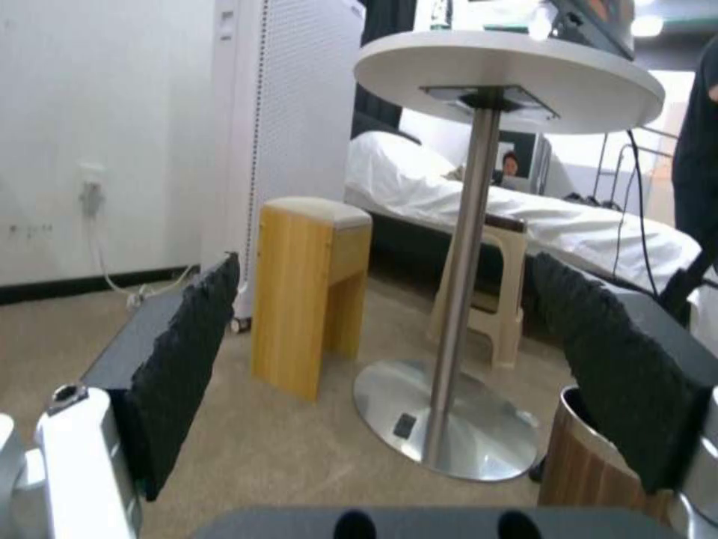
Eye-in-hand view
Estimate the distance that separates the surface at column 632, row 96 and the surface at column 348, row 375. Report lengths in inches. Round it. 37 inches.
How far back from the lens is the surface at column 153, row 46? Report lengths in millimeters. 1483 millimeters.
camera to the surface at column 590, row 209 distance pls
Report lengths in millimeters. 1758 millimeters.
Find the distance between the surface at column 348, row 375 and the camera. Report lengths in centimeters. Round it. 123 centimeters.
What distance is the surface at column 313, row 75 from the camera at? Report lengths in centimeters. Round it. 136 centimeters.
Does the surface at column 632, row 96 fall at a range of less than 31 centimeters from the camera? No.
